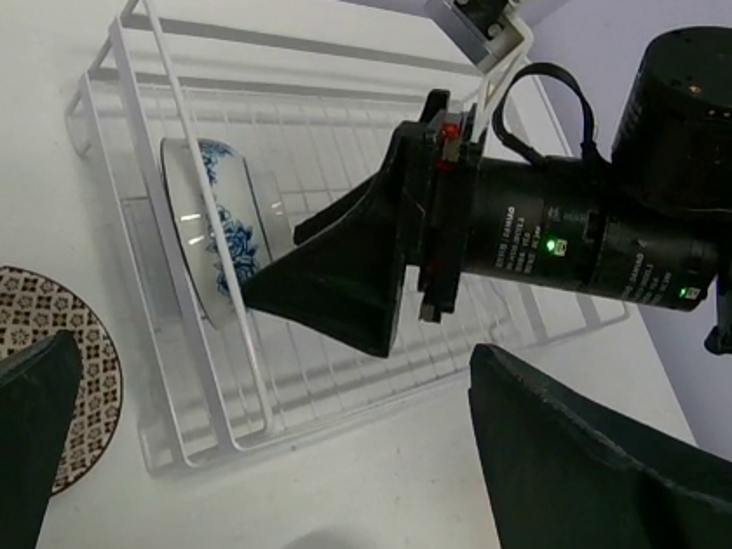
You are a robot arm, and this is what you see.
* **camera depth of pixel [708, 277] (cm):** 30.5
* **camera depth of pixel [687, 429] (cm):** 89.4
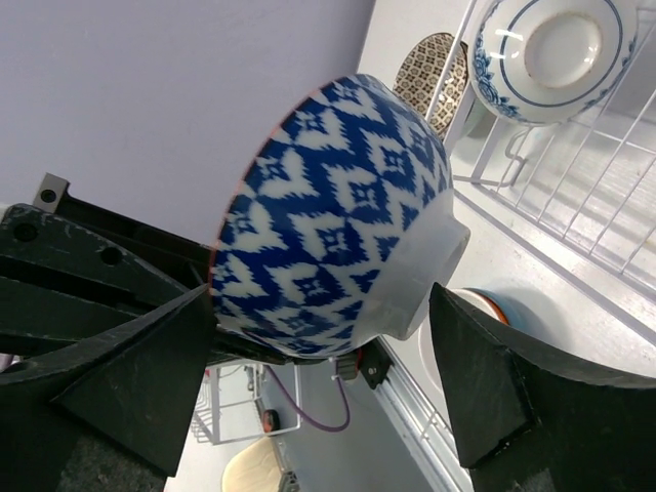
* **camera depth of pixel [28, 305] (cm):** 15.7
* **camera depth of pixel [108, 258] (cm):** 16.8
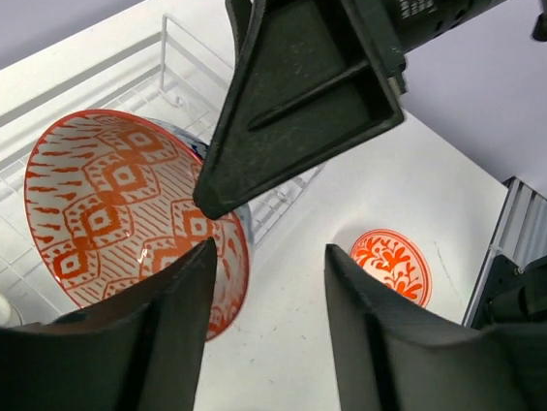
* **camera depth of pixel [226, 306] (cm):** 17.1
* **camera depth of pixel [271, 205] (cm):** 52.4
